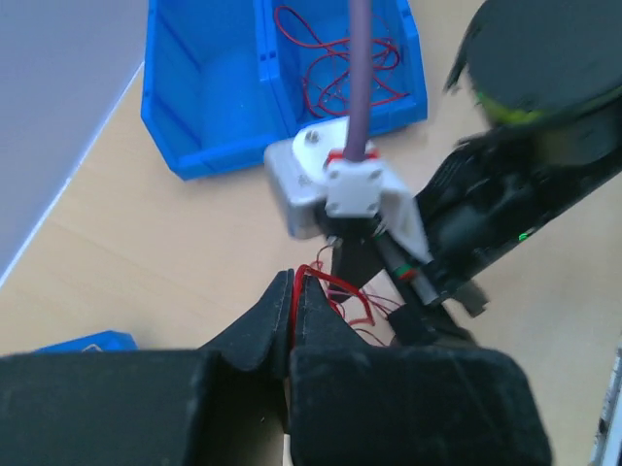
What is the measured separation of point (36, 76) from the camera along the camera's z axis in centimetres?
49.2

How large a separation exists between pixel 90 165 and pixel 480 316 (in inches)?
22.31

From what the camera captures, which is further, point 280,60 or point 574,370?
point 280,60

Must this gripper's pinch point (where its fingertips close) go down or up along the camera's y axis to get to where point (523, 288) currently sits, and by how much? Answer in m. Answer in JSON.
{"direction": "down", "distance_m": 0.032}

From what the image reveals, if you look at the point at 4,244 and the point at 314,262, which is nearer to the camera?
the point at 314,262

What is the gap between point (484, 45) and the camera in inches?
5.39

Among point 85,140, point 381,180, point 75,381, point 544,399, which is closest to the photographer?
point 75,381

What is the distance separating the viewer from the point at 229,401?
46 millimetres

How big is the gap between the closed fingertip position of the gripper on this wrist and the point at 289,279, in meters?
0.015

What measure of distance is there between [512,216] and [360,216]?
0.280ft

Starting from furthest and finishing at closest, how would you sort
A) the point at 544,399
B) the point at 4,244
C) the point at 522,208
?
the point at 4,244 → the point at 544,399 → the point at 522,208

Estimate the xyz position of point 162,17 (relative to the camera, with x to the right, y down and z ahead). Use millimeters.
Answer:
(-196, -286, 488)

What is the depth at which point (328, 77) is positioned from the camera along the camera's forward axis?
0.505 m

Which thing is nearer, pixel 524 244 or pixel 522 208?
pixel 522 208

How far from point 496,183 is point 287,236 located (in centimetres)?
28.5

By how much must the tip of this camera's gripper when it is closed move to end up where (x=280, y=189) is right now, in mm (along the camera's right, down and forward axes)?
(-8, -37, 9)

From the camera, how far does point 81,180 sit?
0.562 meters

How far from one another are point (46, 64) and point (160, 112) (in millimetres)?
205

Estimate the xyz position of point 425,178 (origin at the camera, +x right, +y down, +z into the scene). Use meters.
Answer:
(0.125, -0.068, 0.428)

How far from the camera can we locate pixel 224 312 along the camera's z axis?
1.416ft

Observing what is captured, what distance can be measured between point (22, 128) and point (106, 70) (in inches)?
5.89

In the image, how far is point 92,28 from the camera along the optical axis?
1.755 ft

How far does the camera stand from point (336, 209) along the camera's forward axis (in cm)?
15.4

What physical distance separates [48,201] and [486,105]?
619 millimetres

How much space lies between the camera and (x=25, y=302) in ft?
1.668

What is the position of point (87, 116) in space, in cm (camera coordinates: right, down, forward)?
(-34.2, -18.4, 57.0)

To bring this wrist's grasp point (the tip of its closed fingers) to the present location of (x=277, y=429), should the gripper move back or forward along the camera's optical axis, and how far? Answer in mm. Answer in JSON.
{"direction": "back", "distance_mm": 79}
